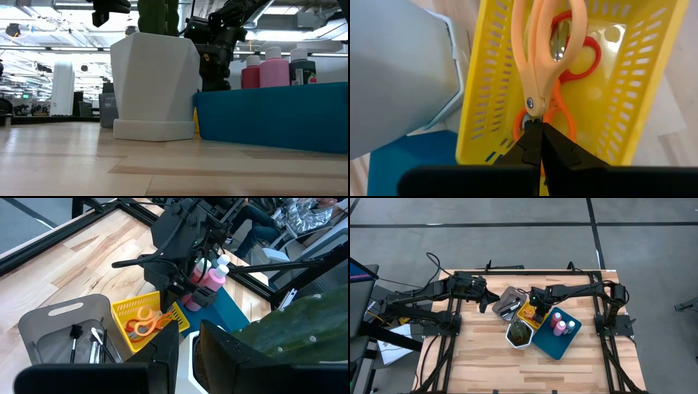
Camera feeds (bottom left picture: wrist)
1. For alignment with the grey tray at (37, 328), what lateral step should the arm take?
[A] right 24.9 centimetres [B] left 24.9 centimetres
B
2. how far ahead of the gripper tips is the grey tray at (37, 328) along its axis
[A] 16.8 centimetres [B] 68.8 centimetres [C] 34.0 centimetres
A
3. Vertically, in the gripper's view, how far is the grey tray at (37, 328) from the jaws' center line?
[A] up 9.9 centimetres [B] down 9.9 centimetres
B
